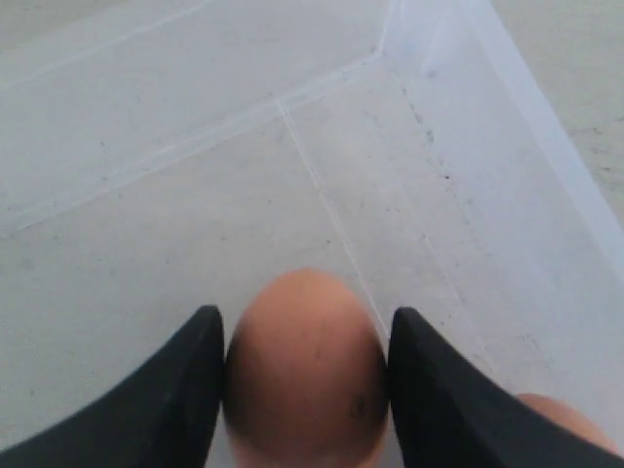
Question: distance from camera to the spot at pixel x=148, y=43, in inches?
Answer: About 6.9 in.

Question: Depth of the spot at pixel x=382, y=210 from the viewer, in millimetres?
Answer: Its depth is about 163 mm.

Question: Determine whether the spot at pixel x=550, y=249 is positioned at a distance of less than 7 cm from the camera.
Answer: No

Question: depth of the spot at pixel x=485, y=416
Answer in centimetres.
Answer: About 7.3 cm.

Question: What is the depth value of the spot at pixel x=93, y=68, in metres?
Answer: Somewhere near 0.175 m.

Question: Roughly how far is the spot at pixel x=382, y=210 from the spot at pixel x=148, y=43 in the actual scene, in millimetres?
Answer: The distance is about 104 mm.

